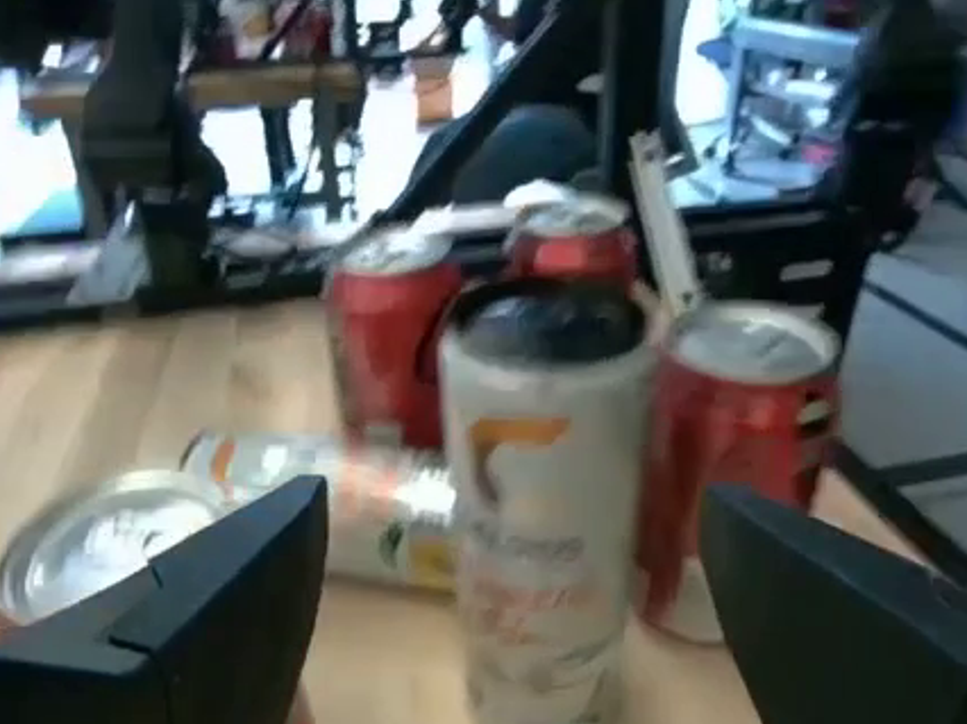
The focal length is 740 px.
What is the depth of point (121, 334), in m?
0.56
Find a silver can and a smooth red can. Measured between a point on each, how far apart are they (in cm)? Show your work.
Silver can: at (545, 339), depth ≈ 18.9 cm
Smooth red can: at (570, 241), depth ≈ 34.3 cm
Offset across the image ≈ 6.4 cm
Depth offset = 34.3 − 18.9 = 15.4 cm
Distance = √(offset across the image² + depth offset²) = √(6.4² + 15.4²) = 16.7 cm
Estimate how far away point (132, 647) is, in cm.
5.9
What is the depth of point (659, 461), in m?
0.26
